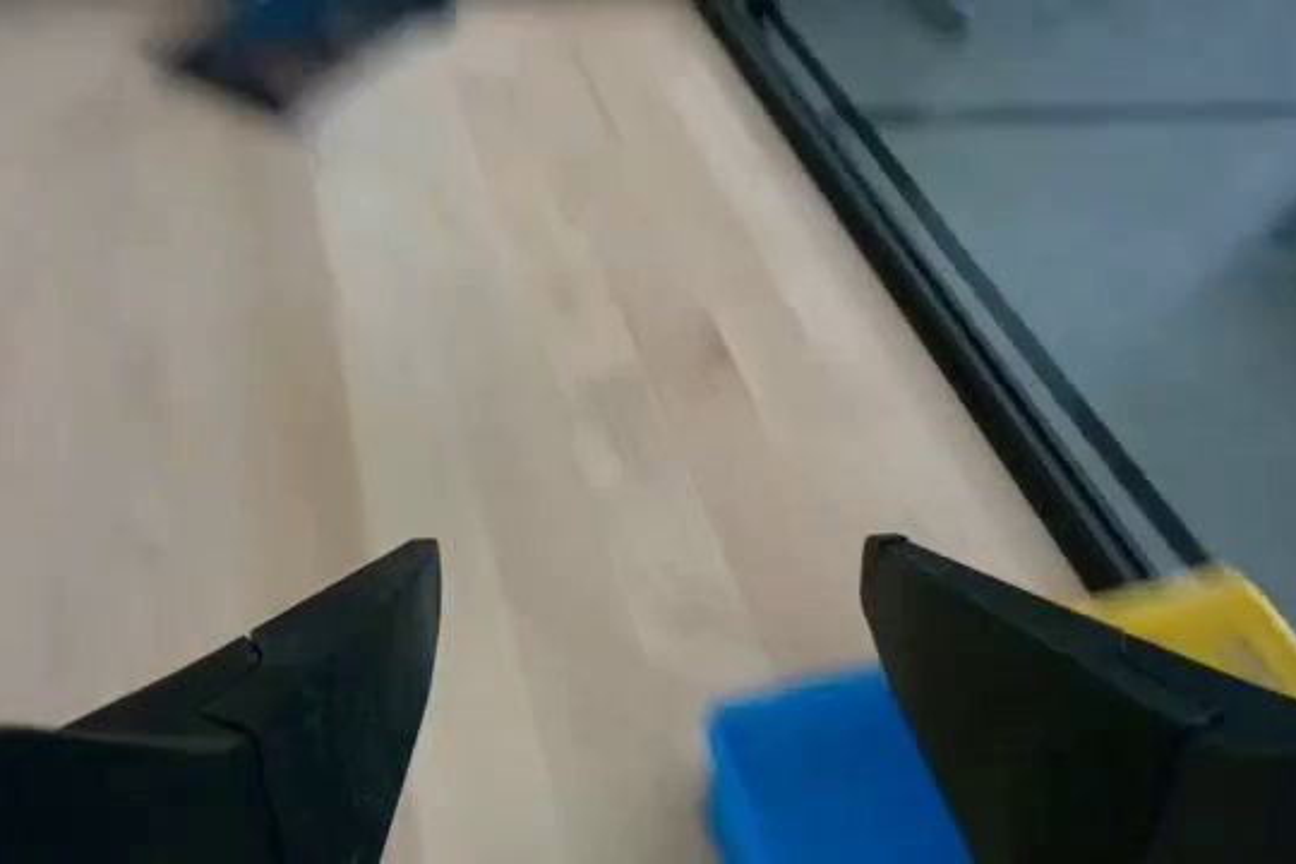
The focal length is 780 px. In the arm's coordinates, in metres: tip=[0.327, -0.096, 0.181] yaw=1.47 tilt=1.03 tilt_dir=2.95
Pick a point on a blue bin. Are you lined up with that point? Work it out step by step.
Blue bin: pixel (824, 793)
Going straight down, the gripper lands at: (522, 836)
Offset right in the picture ≈ 0.105 m
Offset up in the picture ≈ 0.016 m
Picture right, in the arm's axes = (cos(yaw), sin(yaw)) = (cos(1.47), sin(1.47)) = (0.101, 0.995)
Picture up, in the arm's axes = (-sin(yaw), cos(yaw)) = (-0.995, 0.101)
Move = offset right × picture right + offset up × picture up = 0.105 × (0.101, 0.995) + 0.016 × (-0.995, 0.101) = (-0.005, 0.106) m
New position = tip + move = (0.327, -0.096) + (-0.005, 0.106) = (0.322, 0.010) m
Distance to move = √((-0.005)² + 0.106²) = 0.106 m
Lined up (within 0.02 m)? 0.106 ≥ 0.02, so no
